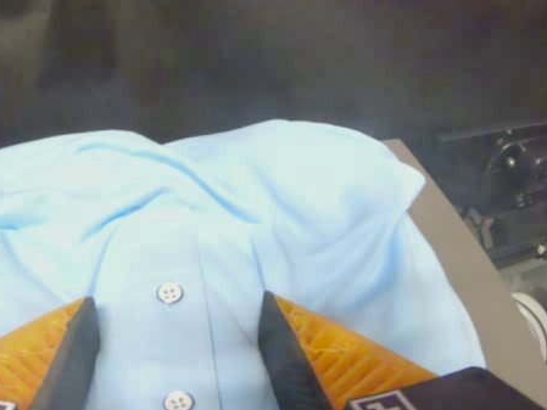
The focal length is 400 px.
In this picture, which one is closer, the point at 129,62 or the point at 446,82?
the point at 129,62

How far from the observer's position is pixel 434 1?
43.0 centimetres

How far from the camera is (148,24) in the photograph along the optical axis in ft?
1.31

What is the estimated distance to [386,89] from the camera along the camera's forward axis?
0.54 m

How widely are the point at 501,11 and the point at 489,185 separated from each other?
0.29 m

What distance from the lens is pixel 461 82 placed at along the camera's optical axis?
0.55 meters

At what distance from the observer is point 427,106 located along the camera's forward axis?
1.883 feet

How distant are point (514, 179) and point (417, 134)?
201mm

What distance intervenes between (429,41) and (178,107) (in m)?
0.36

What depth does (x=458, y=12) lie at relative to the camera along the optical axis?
44.8cm

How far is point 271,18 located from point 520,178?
398 millimetres

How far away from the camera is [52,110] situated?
470 millimetres

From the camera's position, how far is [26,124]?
47.6cm

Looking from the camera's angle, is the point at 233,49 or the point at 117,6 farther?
the point at 233,49

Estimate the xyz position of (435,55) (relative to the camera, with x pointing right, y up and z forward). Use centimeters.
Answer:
(24.2, 22.9, 50.1)

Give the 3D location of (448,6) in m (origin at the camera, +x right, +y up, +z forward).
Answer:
(0.254, 0.286, 0.439)

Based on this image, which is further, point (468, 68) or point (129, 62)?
point (468, 68)

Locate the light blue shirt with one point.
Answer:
(155, 246)
